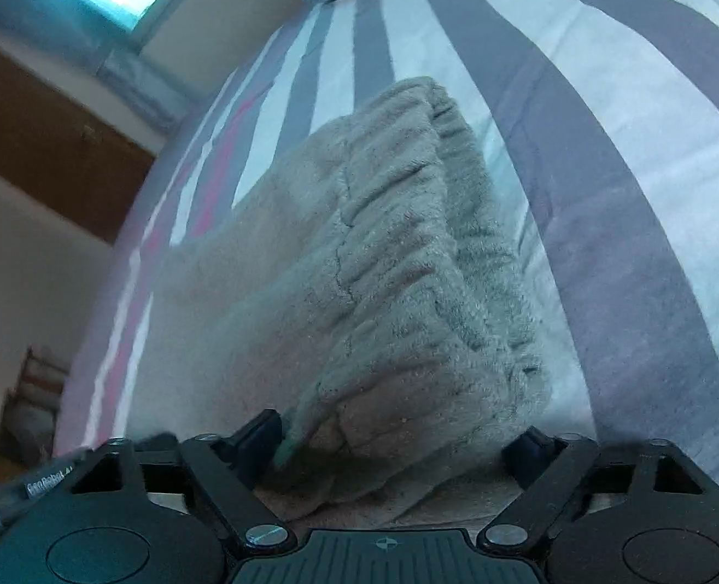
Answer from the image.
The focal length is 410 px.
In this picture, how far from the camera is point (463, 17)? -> About 0.291 m.
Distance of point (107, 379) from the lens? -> About 0.533 m.
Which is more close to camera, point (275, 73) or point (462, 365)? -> Point (462, 365).
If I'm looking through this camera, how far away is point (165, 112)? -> About 1.498 m.
